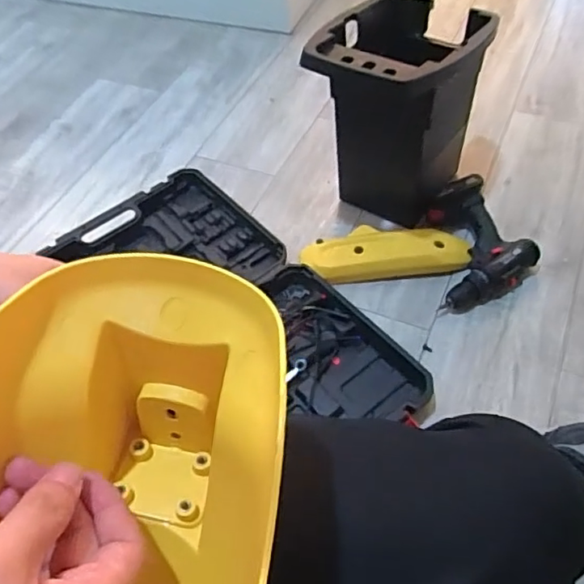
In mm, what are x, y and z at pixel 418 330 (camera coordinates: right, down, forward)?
(208, 63, 926)

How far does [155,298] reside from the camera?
0.888ft

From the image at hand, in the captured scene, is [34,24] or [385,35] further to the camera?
[34,24]

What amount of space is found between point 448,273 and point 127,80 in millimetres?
968

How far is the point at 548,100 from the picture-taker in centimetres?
126.2

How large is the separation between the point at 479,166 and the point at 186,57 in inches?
32.80

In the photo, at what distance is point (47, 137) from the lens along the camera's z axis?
4.364 ft

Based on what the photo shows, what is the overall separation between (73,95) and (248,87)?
1.485 feet

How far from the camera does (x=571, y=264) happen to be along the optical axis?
98.9 centimetres

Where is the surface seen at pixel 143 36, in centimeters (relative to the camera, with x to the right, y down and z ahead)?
(-41.0, -70.5, 156.1)

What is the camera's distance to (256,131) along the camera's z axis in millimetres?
1249

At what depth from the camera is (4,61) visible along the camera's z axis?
155.7 centimetres

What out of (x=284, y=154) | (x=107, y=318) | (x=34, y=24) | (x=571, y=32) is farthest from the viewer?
(x=34, y=24)

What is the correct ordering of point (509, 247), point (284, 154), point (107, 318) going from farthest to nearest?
point (284, 154)
point (509, 247)
point (107, 318)

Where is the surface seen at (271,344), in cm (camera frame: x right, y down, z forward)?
(-0.9, 2.4, 25.1)

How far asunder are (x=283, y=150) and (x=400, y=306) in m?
0.460

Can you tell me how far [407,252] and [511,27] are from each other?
2.903 ft

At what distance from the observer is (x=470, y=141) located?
3.967ft

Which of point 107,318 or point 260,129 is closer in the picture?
point 107,318

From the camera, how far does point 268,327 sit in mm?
250

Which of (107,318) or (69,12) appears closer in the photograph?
(107,318)

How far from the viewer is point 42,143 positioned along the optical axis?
1.305 m

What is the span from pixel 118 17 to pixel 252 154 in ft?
2.452
